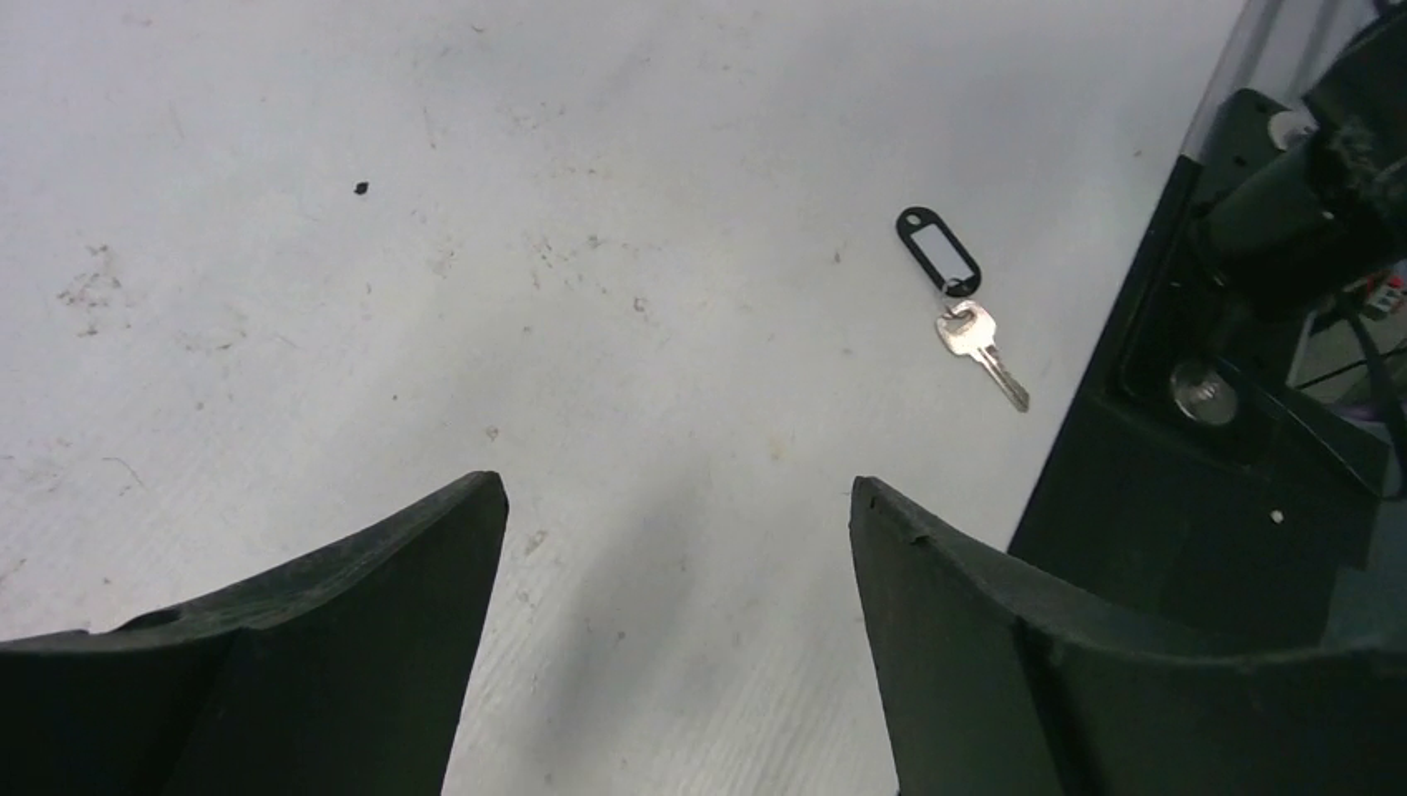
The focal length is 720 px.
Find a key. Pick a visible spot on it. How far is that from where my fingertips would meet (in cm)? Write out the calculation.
Where the fingertips would meet: at (674, 488), depth ≈ 14.9 cm
Key: at (964, 327), depth ≈ 30.9 cm
Forward = object depth − fingertip depth = 30.9 − 14.9 = 16.0 cm
Right of the fingertips ≈ 12.0 cm
Down from the fingertips ≈ -5.1 cm
Distance = √(forward² + right² + down²) = √(16.0² + 12.0² + (-5.1)²) = 20.6 cm
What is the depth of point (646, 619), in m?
0.26
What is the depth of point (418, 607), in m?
0.11
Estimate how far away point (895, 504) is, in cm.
12.2
